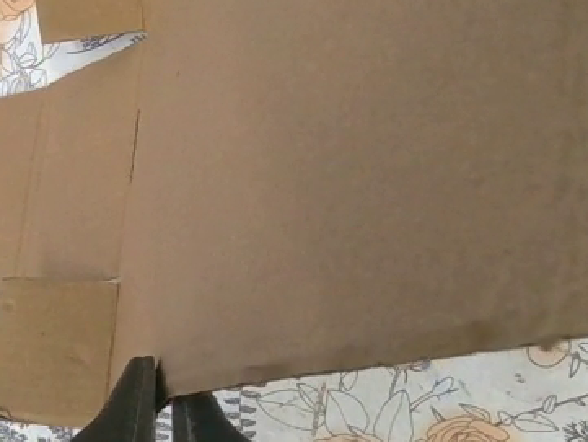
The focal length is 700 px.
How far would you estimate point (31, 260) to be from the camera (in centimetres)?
25.7

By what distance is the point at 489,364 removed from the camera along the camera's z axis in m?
0.227

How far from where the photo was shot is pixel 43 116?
0.900 feet

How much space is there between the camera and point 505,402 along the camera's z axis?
225 millimetres

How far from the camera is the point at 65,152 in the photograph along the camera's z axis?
0.262m

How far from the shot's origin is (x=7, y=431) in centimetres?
29.2

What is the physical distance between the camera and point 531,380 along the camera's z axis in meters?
0.223

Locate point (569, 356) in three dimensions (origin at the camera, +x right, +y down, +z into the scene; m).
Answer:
(0.080, 0.041, 0.220)

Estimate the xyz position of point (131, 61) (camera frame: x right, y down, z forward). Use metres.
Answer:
(-0.060, -0.058, 0.255)

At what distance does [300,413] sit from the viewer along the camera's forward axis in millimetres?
247

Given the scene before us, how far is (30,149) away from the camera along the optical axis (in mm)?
272

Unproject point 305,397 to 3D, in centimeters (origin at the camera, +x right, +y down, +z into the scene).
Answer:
(0.4, 6.2, 24.6)
